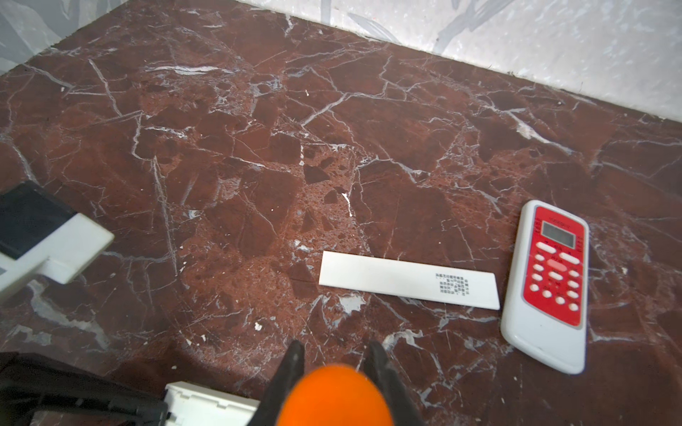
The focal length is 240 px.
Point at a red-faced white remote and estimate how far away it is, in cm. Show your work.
Position in the image: (545, 304)
Endpoints: (541, 361), (552, 205)
Apparent size = sqrt((552 - 541)^2 + (361 - 205)^2) = 156 px
Actual size: about 13.3 cm
Depth = focal length * actual size / apparent size = 240 * 13.3 / 156 = 20.5 cm
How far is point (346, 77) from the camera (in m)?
0.339
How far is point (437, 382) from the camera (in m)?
0.179
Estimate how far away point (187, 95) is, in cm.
31.7
